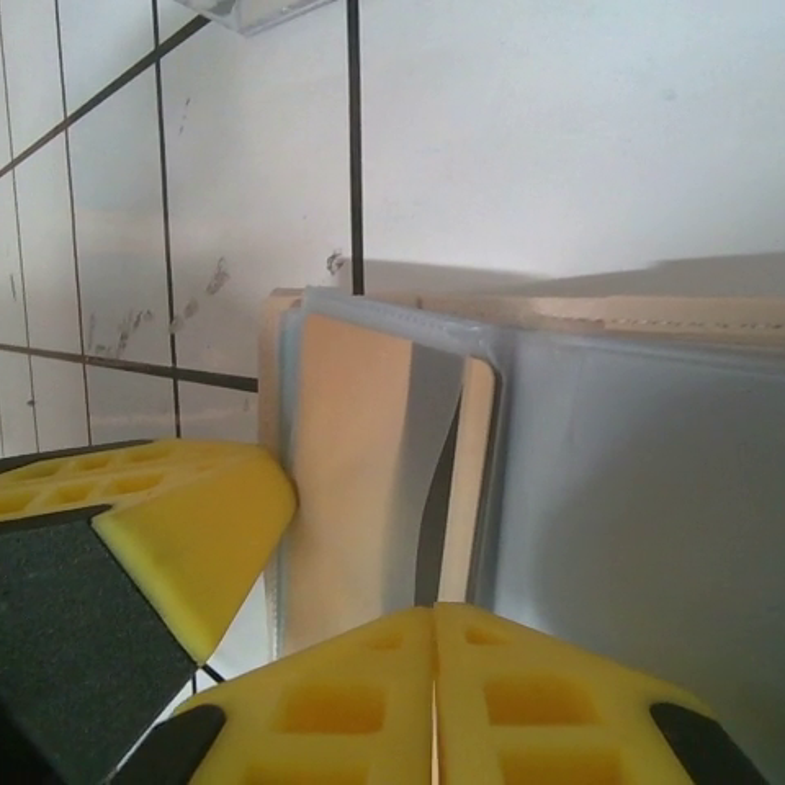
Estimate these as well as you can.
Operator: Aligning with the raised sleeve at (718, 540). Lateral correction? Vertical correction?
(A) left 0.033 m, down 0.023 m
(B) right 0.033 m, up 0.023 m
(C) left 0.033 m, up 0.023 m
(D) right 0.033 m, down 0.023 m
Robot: B
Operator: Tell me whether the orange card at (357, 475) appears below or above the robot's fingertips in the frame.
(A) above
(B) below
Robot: A
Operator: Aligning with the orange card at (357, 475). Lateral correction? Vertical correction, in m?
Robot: Left 0.015 m, up 0.001 m.
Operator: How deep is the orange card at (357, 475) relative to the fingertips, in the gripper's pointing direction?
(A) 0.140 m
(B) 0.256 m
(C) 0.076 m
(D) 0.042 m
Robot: D
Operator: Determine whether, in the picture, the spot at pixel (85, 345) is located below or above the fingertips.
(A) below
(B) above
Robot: B
